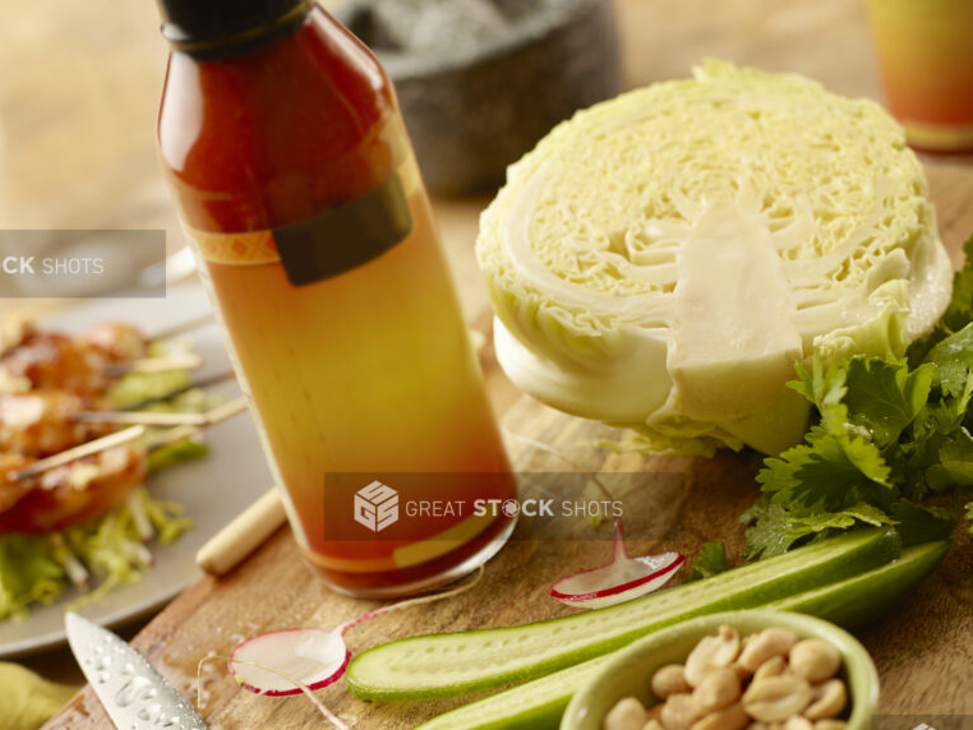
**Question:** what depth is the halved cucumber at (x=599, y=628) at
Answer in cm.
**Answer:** 55.6 cm

